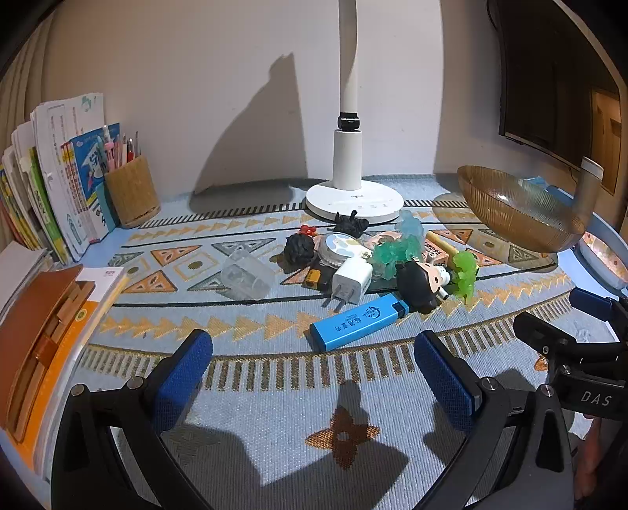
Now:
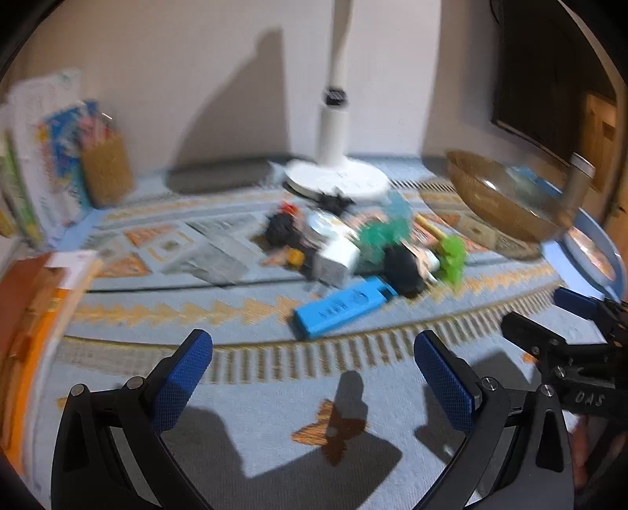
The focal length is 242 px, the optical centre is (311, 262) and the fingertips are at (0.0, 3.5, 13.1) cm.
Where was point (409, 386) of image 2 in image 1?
[419, 395]
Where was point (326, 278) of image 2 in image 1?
[342, 295]
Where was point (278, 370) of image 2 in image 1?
[295, 379]
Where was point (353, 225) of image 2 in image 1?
[368, 245]
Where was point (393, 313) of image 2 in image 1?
[406, 327]
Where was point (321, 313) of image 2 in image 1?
[337, 327]
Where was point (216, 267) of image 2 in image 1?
[238, 285]
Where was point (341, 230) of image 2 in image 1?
[357, 250]
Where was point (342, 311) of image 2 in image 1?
[357, 325]
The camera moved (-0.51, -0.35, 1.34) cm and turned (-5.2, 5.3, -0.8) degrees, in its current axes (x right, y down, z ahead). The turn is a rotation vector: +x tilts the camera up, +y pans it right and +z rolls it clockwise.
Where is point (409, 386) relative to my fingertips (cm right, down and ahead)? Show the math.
In image 1: (419, 395)
Lens distortion: too large to triangulate
Depth ≈ 13.7 cm
Right of the camera ≈ 6.5 cm
Down from the camera ≈ 8.3 cm
From the fingertips = (right, down, depth) - fingertips = (6.5, 8.3, 13.7) - (0.0, 3.5, 13.1) = (6.5, 4.8, 0.6) cm
Between the fingers? no
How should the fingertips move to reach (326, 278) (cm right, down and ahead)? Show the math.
In image 1: (342, 295)
Lens distortion: small
With the camera's turn undone = (342, 295) rotated by (5.2, -5.3, 0.8) degrees = (319, 273)
Parallax in x = 319 - 326 = -7 px, too small to triangulate
Depth ≈ 20.3 cm
Right of the camera = (x - centre x) × depth / focal length = (326 - 311) × 20.3 / 242 = 1.3 cm
Down from the camera = (y - centre y) × depth / focal length = (278 - 262) × 20.3 / 242 = 1.3 cm
From the fingertips = (right, down, depth) - fingertips = (1.3, 1.3, 20.3) - (0.0, 3.5, 13.1) = (1.3, -2.2, 7.2) cm
Between the fingers? no
